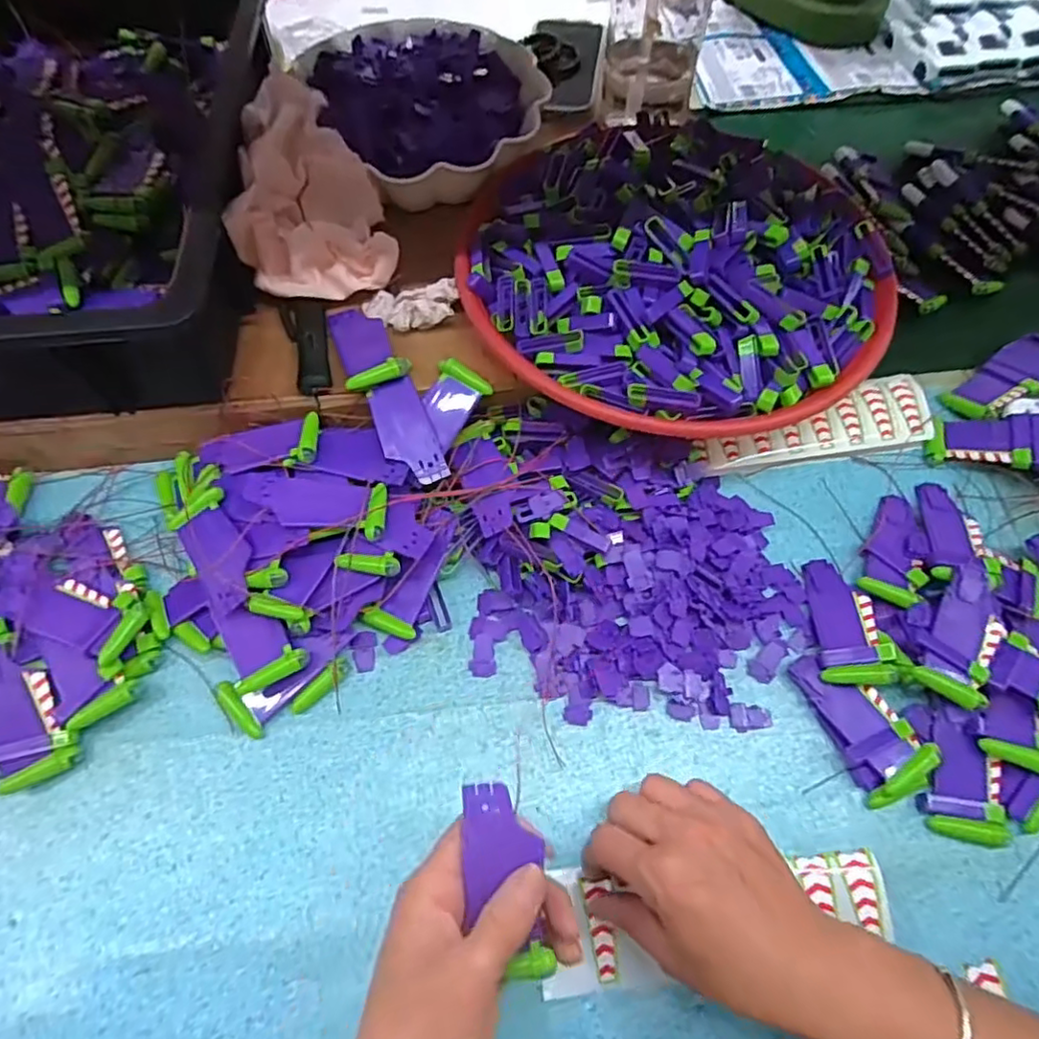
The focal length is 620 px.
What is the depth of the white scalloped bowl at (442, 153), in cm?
52.6
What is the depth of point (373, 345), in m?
0.45
